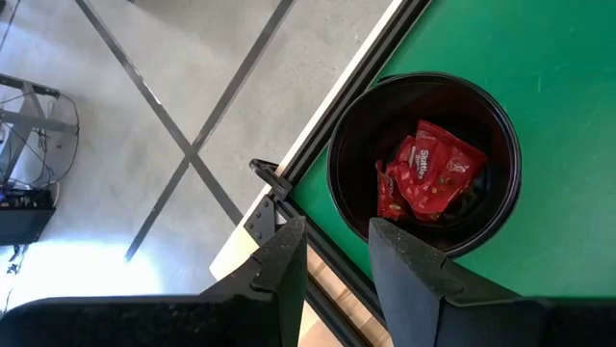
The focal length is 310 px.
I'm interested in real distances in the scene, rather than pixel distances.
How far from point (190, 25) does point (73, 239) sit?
6.213 feet

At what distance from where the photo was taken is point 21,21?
3.369m

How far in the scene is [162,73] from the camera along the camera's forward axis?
6.646ft

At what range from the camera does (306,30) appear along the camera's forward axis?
57.32 inches

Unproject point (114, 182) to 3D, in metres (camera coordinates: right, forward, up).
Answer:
(-1.406, 2.210, -0.044)

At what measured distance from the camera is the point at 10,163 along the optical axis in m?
2.591

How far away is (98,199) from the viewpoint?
229.8cm

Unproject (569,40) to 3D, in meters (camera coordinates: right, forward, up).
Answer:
(0.244, 0.291, 0.128)

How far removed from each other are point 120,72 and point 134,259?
1.363m

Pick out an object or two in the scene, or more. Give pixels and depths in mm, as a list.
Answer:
- black bowl (361, 159): 312 mm

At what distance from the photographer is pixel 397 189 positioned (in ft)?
1.028

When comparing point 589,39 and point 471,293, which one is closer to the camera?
point 471,293

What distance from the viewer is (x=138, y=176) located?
2.060m

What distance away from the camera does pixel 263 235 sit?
1.395 ft

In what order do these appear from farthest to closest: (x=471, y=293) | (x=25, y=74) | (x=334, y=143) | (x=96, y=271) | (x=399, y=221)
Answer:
(x=25, y=74)
(x=96, y=271)
(x=399, y=221)
(x=334, y=143)
(x=471, y=293)

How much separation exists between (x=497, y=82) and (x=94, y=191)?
2.725m

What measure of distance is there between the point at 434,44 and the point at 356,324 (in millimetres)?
337
